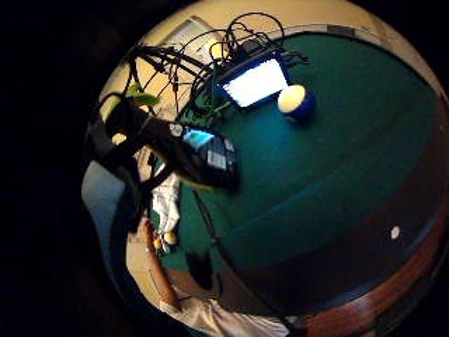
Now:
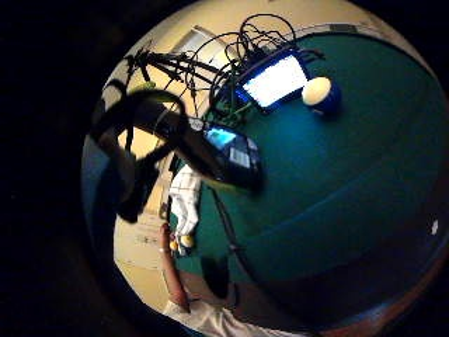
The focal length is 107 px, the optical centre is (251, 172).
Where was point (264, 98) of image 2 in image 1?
[243, 99]
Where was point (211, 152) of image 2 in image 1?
[189, 155]
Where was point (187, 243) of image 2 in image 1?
[170, 240]
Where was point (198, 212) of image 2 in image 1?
[179, 209]
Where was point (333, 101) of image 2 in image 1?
[306, 109]
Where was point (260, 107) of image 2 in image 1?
[239, 107]
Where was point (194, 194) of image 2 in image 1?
[174, 191]
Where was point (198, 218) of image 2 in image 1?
[179, 215]
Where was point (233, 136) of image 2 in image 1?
[211, 136]
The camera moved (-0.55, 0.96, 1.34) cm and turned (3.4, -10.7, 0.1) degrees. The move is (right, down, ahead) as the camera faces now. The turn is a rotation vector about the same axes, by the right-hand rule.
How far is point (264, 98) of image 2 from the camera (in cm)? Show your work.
Same point in image 1: (243, 99)
Lens distortion: too large to triangulate
Depth by eye ≈ 19.9 cm
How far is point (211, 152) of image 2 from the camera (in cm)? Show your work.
Same point in image 1: (189, 155)
Lens distortion: too large to triangulate
Depth by eye ≈ 11.9 cm
